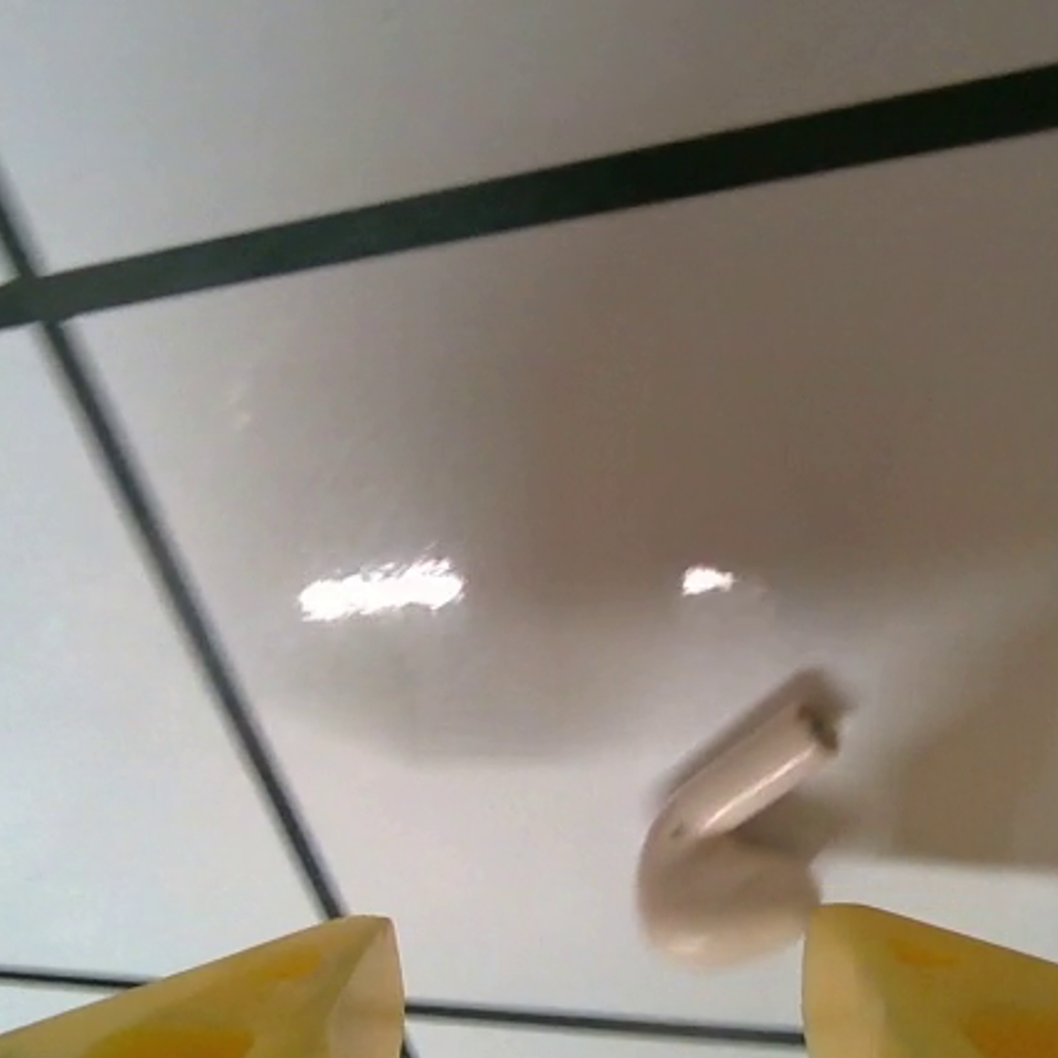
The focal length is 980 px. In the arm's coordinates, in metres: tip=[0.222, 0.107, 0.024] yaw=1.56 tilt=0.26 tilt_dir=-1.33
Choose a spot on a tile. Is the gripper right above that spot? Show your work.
Tile: at (200, 122)
Spot straight below the gripper: (632, 845)
Error right in the picture ~ -0.034 m
Error up in the picture ~ 0.072 m
Picture right, in the arm's axes = (cos(yaw), sin(yaw)) = (cos(1.56), sin(1.56)) = (0.011, 1.000)
Picture up, in the arm's axes = (-sin(yaw), cos(yaw)) = (-1.000, 0.011)
Move = error right * picture right + error up * picture up = -0.034 * (0.011, 1.000) + 0.072 * (-1.000, 0.011) = (-0.072, -0.033) m
Goal = tip + move = (0.222, 0.107) + (-0.072, -0.033) = (0.150, 0.074) m
Length of the move = sqrt((-0.072)**2 + (-0.033)**2) = 0.079 m
Lined up (within 0.02 m)? 0.079 >= 0.02, so no
